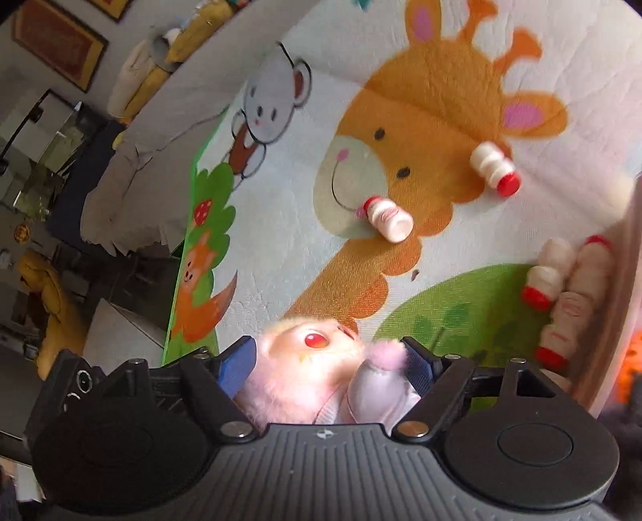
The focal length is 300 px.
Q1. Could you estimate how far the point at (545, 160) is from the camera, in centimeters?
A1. 18.2 centimeters

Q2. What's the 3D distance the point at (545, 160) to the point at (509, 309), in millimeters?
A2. 129 millimeters

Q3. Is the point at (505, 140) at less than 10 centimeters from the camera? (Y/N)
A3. N

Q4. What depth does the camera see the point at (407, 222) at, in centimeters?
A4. 23.4 centimeters

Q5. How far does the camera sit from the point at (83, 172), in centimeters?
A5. 162.9 centimeters

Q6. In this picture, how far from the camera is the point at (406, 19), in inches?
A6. 8.1 inches

